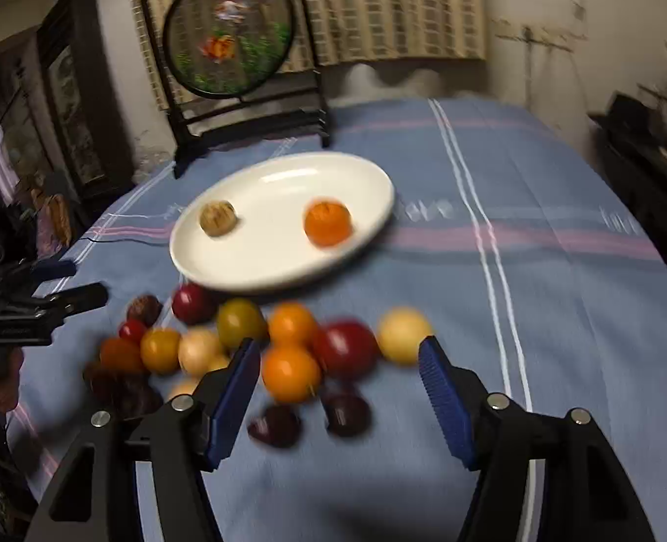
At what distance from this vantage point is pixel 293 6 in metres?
0.390

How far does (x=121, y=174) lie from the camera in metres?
1.322

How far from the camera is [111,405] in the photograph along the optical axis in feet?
0.588

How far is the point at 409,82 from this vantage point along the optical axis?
3.215ft

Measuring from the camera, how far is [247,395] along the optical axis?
0.098 m

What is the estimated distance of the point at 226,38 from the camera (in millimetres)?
439

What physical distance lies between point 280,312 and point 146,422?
151 mm

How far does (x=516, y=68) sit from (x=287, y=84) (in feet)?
3.019

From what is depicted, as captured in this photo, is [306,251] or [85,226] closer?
[306,251]

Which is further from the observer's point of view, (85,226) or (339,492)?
(85,226)

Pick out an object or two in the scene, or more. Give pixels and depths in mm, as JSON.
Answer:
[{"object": "white plate", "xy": [375, 180], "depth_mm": 337}, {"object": "blue tablecloth", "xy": [567, 328], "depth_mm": 178}, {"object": "orange fruit", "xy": [327, 222], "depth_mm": 273}]

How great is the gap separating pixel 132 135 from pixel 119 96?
10.20 inches

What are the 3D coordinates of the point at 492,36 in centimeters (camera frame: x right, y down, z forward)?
(58.7, -87.0, 75.0)

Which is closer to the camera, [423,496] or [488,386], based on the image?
[423,496]

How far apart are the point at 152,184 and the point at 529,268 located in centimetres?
69.8

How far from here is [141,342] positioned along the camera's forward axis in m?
0.217

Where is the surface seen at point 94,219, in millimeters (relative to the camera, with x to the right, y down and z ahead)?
(-1631, -340, 1563)

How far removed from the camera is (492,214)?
0.924ft
